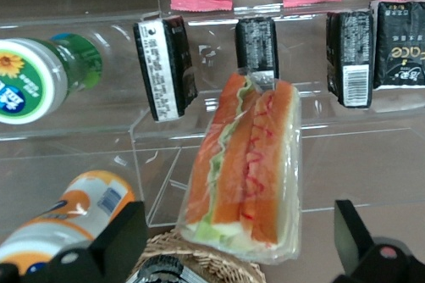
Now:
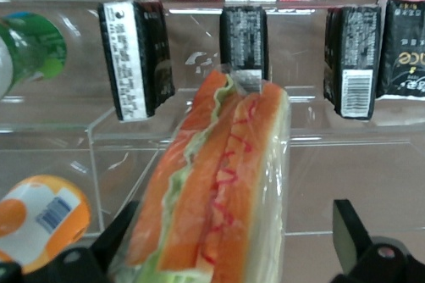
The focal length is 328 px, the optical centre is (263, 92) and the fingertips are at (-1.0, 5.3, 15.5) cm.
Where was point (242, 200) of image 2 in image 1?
[269, 173]
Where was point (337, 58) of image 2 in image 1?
[337, 56]
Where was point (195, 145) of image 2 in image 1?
[227, 134]
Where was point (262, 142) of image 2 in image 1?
[280, 129]
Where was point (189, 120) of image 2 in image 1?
[218, 116]
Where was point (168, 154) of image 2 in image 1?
[206, 143]
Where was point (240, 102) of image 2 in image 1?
[259, 98]
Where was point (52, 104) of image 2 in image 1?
[92, 111]
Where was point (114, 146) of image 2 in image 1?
[150, 143]
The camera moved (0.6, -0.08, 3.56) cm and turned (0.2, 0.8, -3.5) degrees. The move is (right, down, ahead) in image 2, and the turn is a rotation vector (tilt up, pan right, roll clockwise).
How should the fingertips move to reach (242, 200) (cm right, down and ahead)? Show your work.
Same point in image 1: (269, 173)
Lens distortion: small
Corrected for the turn = (269, 173) rotated by (-0.2, -0.8, 3.5) degrees = (259, 174)
Parallax in y = 174 − 200 = -26 px
Pixels from centre = 174 − 92 = 82 px
Depth = (focal length × move down − pixels from centre × move ahead) ÷ parallax = (328 × (-0.08) − 82 × 3.56) ÷ (-26) = (-26.24 − 291.92) ÷ (-26) = -318.16 ÷ (-26) = 12.2 cm
Right of the camera = (x − centre x) × depth ÷ focal length = (242 − 263) × 12.2 ÷ 328 = -0.8 cm
Down from the camera = (y − centre y) × depth ÷ focal length = (200 − 92) × 12.2 ÷ 328 = 4.0 cm
From the fingertips = (right, down, depth) − fingertips = (-0.8, 4.0, 12.2) − (-1.0, 5.3, 15.5) = (0.2, -1.3, -3.3) cm
If I closed now, would that point be between the fingertips? maybe
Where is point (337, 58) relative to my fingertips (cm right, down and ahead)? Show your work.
Same point in image 1: (337, 56)
Lens distortion: small
Corrected for the turn = (337, 56) rotated by (-0.2, -0.8, 3.5) degrees = (334, 62)
Parallax in y = 62 − 58 = 4 px, too small to triangulate
Estimated depth ≈ 21.0 cm
Right of the camera = (x − centre x) × depth ÷ focal length = (337 − 263) × 21.0 ÷ 328 = 4.7 cm
Down from the camera = (y − centre y) × depth ÷ focal length = (58 − 92) × 21.0 ÷ 328 = -2.2 cm
From the fingertips = (right, down, depth) − fingertips = (4.7, -2.2, 21.0) − (-1.0, 5.3, 15.5) = (5.7, -7.5, 5.5) cm
If I closed now, would that point be between the fingertips? no
